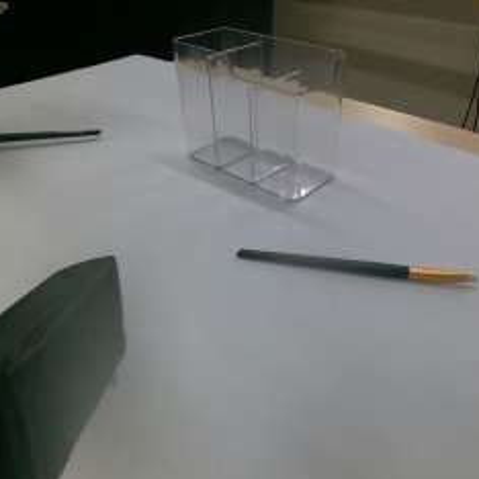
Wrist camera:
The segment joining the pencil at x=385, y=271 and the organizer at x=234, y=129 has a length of 16.1 centimetres.
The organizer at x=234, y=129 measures 13.1 centimetres across.
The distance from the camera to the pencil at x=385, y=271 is 27.4 centimetres.
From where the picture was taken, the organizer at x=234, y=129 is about 34.4 centimetres away.
